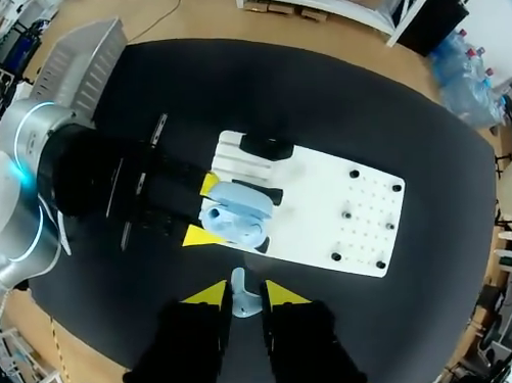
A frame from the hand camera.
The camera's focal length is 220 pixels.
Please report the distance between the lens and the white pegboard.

11.3 in

